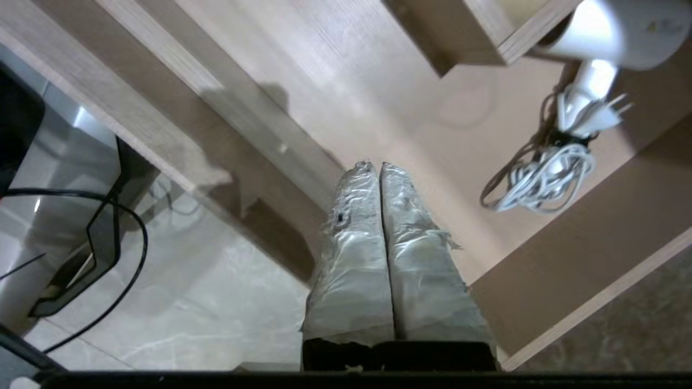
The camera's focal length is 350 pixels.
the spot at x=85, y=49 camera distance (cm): 12.6
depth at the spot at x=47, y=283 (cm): 41.9
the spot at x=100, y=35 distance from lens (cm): 13.9
